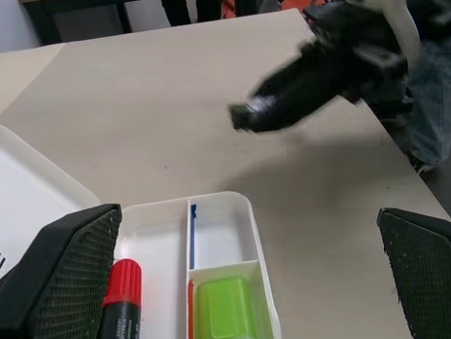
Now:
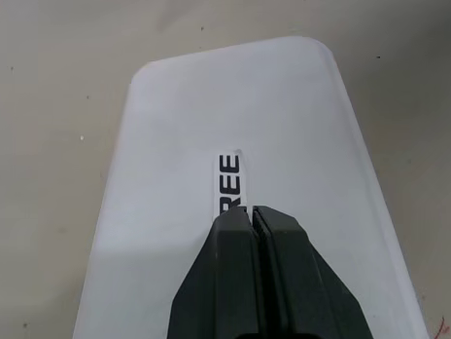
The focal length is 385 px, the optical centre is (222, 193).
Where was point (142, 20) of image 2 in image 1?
[129, 154]
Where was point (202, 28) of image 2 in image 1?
[176, 165]
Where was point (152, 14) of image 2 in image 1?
[137, 149]
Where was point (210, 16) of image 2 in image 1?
[182, 156]
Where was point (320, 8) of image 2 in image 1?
[263, 158]
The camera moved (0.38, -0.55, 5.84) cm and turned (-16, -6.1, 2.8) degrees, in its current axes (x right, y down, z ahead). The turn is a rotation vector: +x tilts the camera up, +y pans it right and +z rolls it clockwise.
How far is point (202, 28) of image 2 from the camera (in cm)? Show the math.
Same point in image 1: (176, 165)
Lens distortion: small
With the camera's turn undone = (176, 165) rotated by (16, 6.1, -2.8) degrees = (212, 54)
Disparity in y = 54 - 28 = 26 px
Pixels from centre = 54 - 193 = -139 px
Depth = (focal length * move down - pixels from centre * move ahead) / disparity = (385 * (-0.55) - (-139) * 5.84) / 26 = (-211.75 - (-811.76)) / 26 = 600.01 / 26 = 23.1 cm
